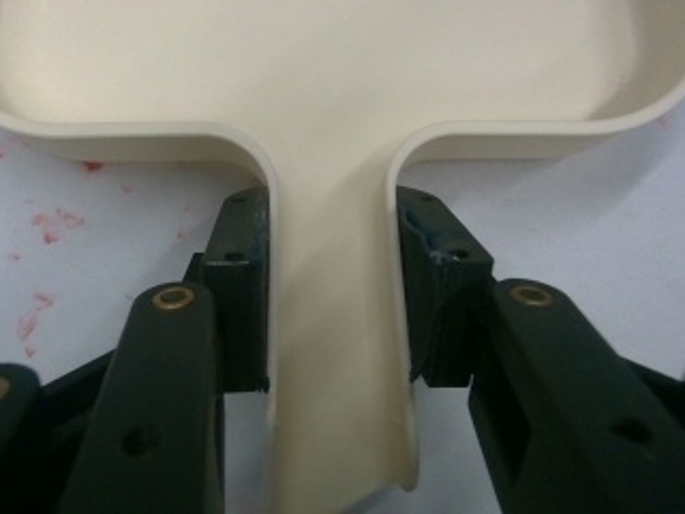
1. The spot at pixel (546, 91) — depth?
0.120 meters
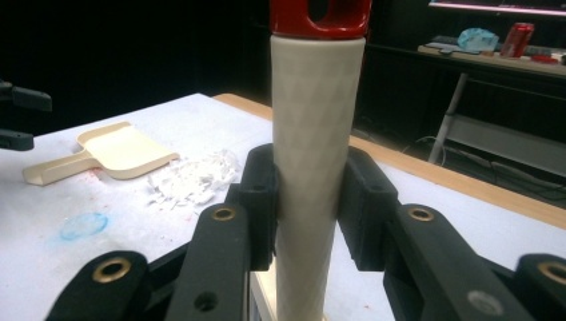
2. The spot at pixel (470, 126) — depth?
1.525 meters
